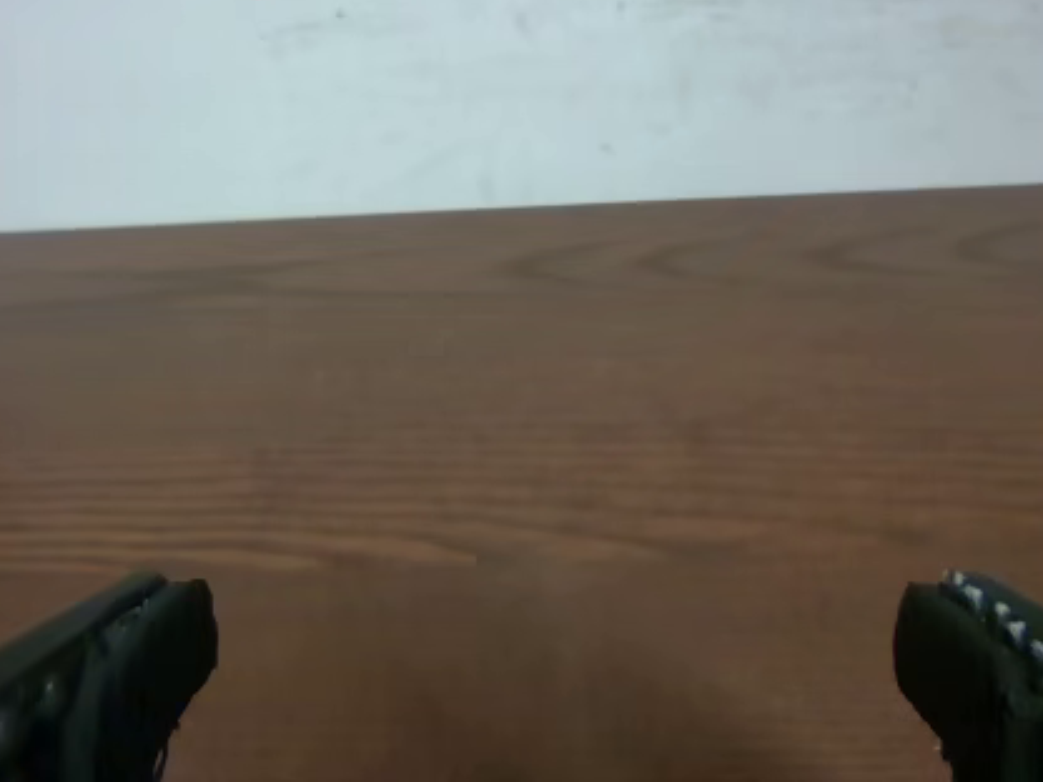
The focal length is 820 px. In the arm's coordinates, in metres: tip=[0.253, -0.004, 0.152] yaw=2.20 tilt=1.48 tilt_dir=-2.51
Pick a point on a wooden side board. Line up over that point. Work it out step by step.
Wooden side board: pixel (560, 457)
Going straight down, the gripper lands: below the image
Gap right in the image ≈ -0.006 m
Gap up in the image ≈ 0.227 m
Image right, in the arm's axes = (cos(yaw), sin(yaw)) = (cos(2.20), sin(2.20)) = (-0.589, 0.808)
Image up, in the arm's axes = (-sin(yaw), cos(yaw)) = (-0.808, -0.589)
Move = gap right × image right + gap up × image up = -0.006 × (-0.589, 0.808) + 0.227 × (-0.808, -0.589) = (-0.180, -0.139) m
Goal = tip + move = (0.253, -0.004) + (-0.180, -0.139) = (0.073, -0.143) m
Distance to move = √((-0.180)² + (-0.139)²) = 0.227 m
Lined up to begin with (within 0.02 m)? 0.227 ≥ 0.02, so no
